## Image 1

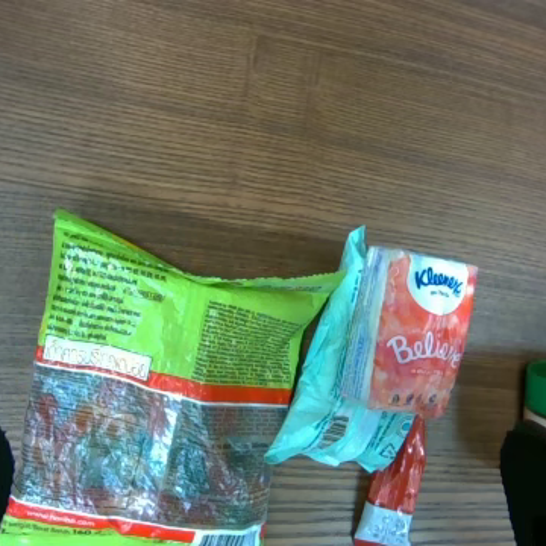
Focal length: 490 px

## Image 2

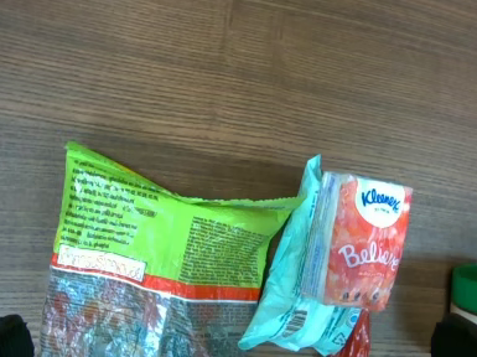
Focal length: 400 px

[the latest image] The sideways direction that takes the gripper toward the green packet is left.
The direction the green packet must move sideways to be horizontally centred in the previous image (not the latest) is right.
